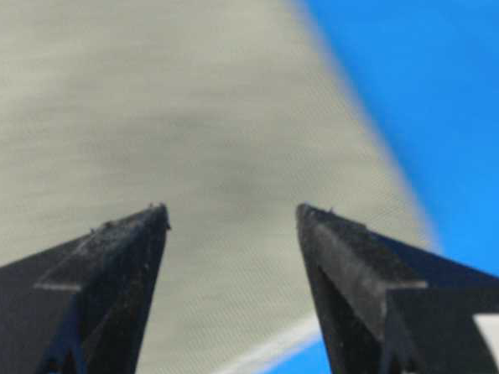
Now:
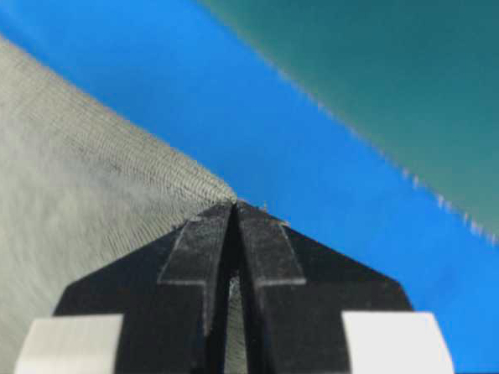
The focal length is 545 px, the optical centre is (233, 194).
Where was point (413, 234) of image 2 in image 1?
out of view
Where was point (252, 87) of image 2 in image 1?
out of view
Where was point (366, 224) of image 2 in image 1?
out of view
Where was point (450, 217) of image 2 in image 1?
out of view
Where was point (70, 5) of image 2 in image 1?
out of view
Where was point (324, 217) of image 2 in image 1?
out of view
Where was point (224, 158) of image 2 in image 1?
out of view
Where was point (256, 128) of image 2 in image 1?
out of view
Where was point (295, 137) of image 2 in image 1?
out of view
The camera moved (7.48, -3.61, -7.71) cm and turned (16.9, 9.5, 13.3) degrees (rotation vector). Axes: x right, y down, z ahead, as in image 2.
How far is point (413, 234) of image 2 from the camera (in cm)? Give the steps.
In image 1: out of view, so can't triangulate
Estimated depth: about 39.1 cm
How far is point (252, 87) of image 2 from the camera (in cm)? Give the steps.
In image 1: out of view, so can't triangulate
Estimated depth: about 44.1 cm
